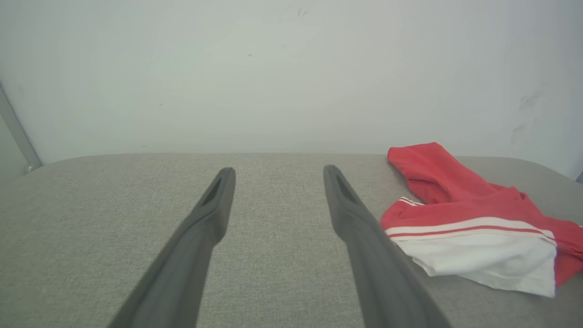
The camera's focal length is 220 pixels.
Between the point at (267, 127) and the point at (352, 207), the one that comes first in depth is the point at (352, 207).
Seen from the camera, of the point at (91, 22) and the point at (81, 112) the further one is the point at (81, 112).
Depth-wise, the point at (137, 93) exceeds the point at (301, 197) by 18.8 centimeters.
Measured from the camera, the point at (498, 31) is 52.7 centimeters away.
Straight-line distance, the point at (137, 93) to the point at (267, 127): 30.4 centimeters.
